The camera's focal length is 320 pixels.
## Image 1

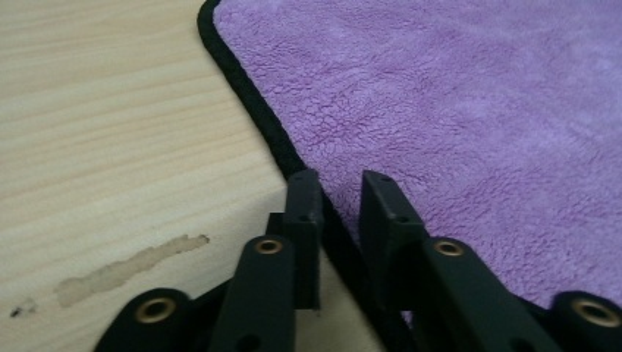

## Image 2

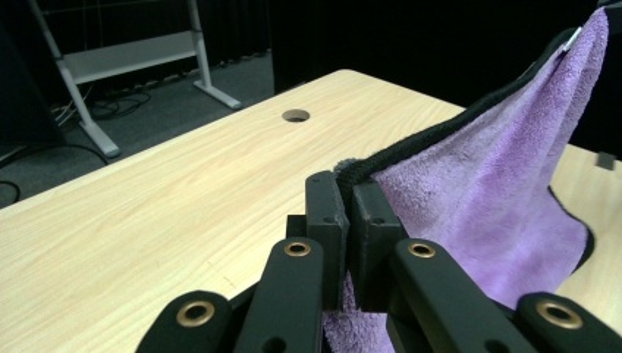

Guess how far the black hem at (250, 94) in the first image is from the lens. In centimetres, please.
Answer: Somewhere near 14 centimeters.
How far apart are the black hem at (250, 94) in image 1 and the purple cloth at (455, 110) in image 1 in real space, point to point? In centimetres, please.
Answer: Close to 10 centimeters.
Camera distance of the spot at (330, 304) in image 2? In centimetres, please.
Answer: It's roughly 8 centimeters from the lens.
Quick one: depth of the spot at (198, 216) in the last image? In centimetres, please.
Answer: The camera is 37 centimeters from the spot at (198, 216) in the last image.
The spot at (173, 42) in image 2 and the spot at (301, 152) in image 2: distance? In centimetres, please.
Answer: roughly 194 centimeters
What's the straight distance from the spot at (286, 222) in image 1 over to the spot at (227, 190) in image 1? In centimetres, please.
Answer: It comes to 5 centimeters.
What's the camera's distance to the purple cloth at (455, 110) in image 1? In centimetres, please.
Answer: It's 15 centimeters away.
